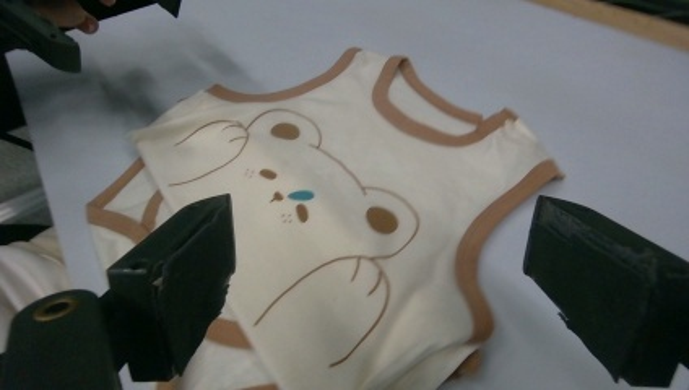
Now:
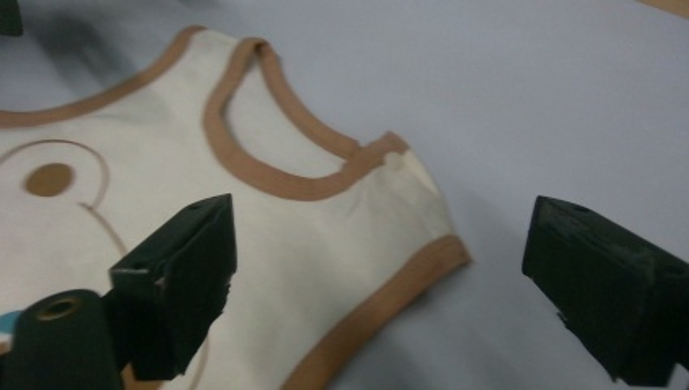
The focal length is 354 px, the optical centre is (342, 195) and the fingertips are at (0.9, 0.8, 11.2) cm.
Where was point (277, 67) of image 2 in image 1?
[414, 75]
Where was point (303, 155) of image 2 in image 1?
[446, 122]
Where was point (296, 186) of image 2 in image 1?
[448, 138]
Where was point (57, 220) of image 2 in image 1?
[301, 151]
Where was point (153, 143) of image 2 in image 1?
[345, 114]
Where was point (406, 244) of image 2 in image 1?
[524, 166]
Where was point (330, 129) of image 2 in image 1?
[460, 109]
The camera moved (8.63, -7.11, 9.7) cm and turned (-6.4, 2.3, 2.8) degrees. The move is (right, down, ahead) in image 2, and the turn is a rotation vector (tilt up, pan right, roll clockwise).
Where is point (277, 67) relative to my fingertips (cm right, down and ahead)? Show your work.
Match in image 1: (414, 75)
Lens distortion: small
Without the rotation = (414, 75) rotated by (6.4, -2.3, -2.8) degrees = (395, 27)
Parallax in x = 395 − 277 = 118 px
Pixels from centre = 395 − 342 = 53 px
Depth = (focal length × move right − pixels from centre × move ahead) / parallax = (354 × 8.63 − 53 × 9.7) / 118 = (3055.02 − 514.1) / 118 = 2540.92 / 118 = 21.5 cm
Right of the camera = (x − centre x) × depth / focal length = (277 − 342) × 21.5 / 354 = -3.9 cm
Down from the camera = (y − centre y) × depth / focal length = (67 − 195) × 21.5 / 354 = -7.8 cm
Offset = (right, down, depth) − fingertips = (-3.9, -7.8, 21.5) − (0.9, 0.8, 11.2) = (-4.8, -8.6, 10.3) cm
Between the fingers? no
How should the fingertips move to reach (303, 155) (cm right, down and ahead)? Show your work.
Match in image 1: (446, 122)
Lens distortion: small
Without the rotation = (446, 122) rotated by (6.4, -2.3, -2.8) degrees = (429, 76)
Parallax in x = 429 − 303 = 126 px
Pixels from centre = 429 − 342 = 87 px
Depth = (focal length × move right − pixels from centre × move ahead) / parallax = (354 × 8.63 − 87 × 9.7) / 126 = (3055.02 − 843.9) / 126 = 2211.12 / 126 = 17.5 cm
Right of the camera = (x − centre x) × depth / focal length = (303 − 342) × 17.5 / 354 = -1.9 cm
Down from the camera = (y − centre y) × depth / focal length = (155 − 195) × 17.5 / 354 = -2.0 cm
Offset = (right, down, depth) − fingertips = (-1.9, -2.0, 17.5) − (0.9, 0.8, 11.2) = (-2.8, -2.8, 6.3) cm
Between the fingers? no
